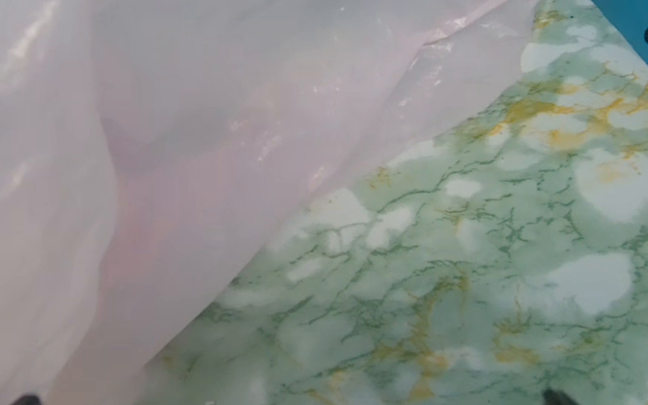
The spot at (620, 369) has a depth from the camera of 8.3 inches.
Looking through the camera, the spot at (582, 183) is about 10.2 inches away.
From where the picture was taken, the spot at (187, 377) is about 7.9 inches away.
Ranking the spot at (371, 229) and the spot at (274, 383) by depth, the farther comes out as the spot at (371, 229).
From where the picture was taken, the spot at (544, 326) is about 8.6 inches away.
